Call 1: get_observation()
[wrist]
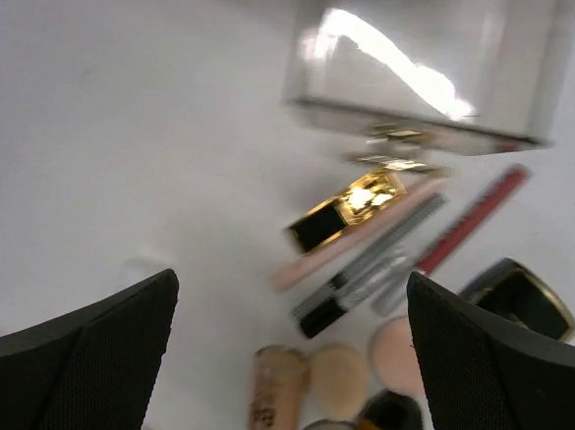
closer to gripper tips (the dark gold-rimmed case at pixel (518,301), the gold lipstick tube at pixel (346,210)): the gold lipstick tube
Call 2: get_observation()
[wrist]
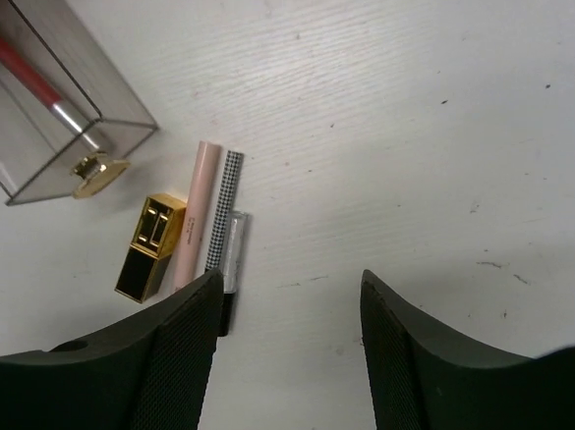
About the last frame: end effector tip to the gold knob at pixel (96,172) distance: 6.1 inches
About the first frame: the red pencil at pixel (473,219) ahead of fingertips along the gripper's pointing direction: 3.4 inches
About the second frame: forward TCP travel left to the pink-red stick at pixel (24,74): 6.4 inches
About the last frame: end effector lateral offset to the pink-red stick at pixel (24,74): left by 7.2 inches
